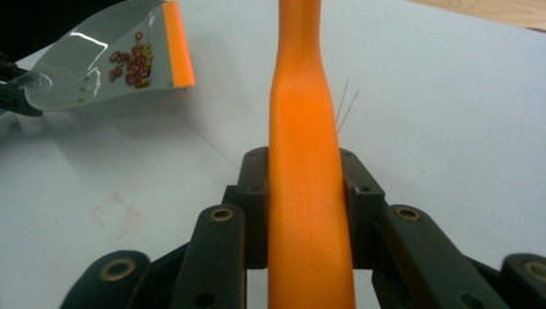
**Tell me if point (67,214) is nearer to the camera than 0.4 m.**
Yes.

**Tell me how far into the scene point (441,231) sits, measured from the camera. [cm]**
Approx. 6.4 cm.

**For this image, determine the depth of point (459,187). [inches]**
Approx. 7.8 in.

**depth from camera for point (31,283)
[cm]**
Approx. 21.2 cm.

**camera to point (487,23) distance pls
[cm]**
Approx. 29.5 cm.

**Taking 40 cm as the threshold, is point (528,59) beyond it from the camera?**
No.

